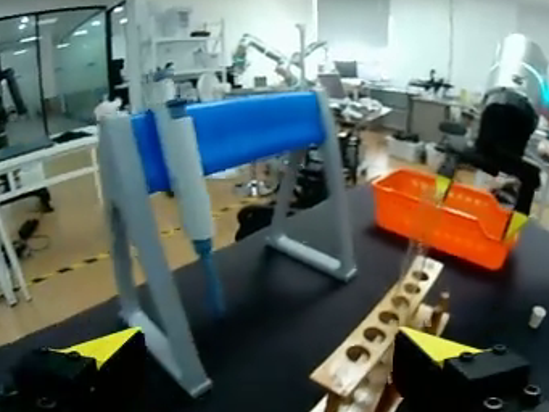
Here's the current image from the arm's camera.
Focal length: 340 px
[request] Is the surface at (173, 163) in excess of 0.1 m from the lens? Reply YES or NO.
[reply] YES
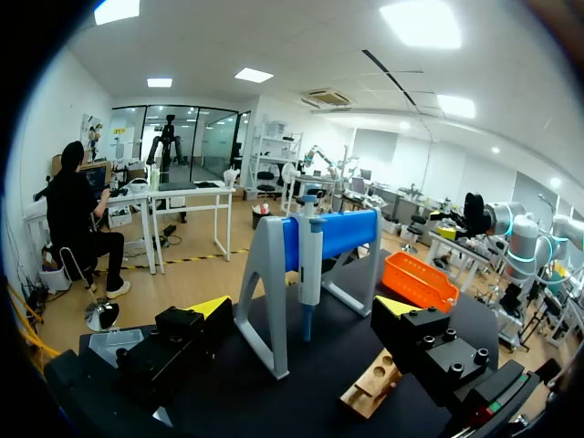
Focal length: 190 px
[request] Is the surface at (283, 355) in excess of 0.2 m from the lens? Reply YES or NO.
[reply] YES
